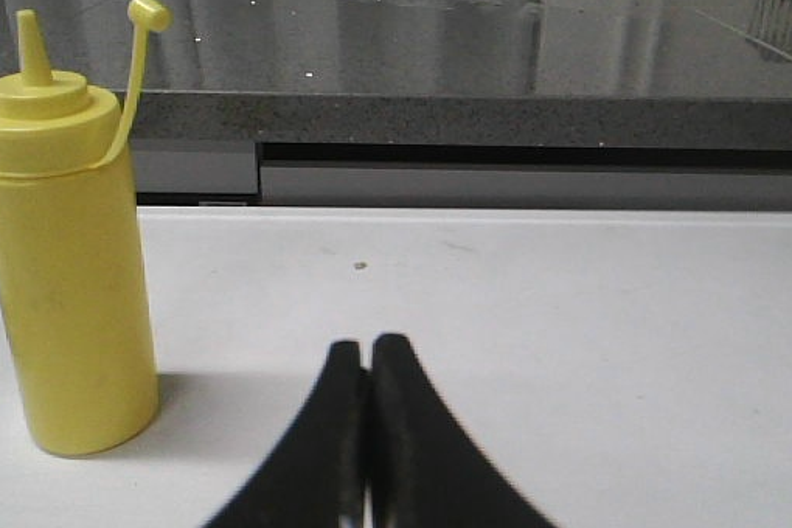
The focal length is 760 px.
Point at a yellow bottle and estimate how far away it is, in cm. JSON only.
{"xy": [47, 138], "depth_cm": 29.8}
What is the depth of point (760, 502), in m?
0.341
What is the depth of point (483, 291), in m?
0.502
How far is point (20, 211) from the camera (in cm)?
30.6
